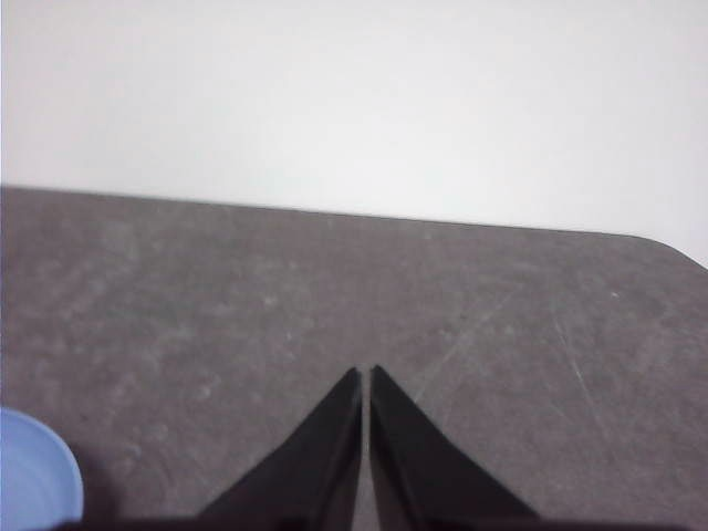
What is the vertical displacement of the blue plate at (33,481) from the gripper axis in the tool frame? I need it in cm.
12.7 cm down relative to the gripper axis.

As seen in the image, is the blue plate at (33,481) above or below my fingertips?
In the image, the blue plate at (33,481) is below the fingertips.

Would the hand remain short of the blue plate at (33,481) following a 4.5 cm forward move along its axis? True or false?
true

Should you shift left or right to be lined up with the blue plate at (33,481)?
Left, that's it.

